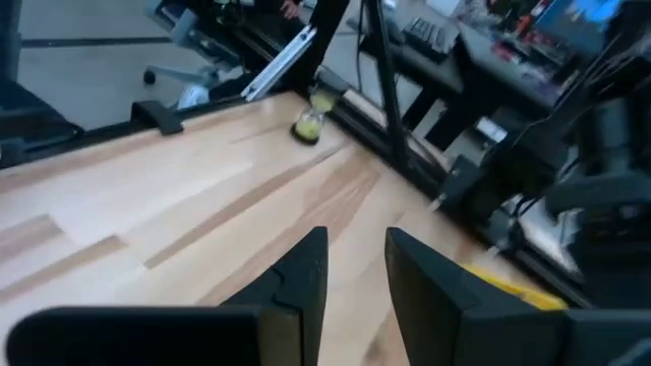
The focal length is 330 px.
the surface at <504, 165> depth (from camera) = 44.4 centimetres.
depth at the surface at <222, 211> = 33.3 centimetres.
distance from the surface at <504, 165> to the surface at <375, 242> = 20.8 centimetres.
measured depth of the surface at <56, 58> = 159.1 centimetres.
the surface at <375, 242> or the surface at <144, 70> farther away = The surface at <144, 70>.
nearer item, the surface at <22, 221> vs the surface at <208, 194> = The surface at <22, 221>.
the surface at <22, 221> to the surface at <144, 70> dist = 188.5 centimetres.
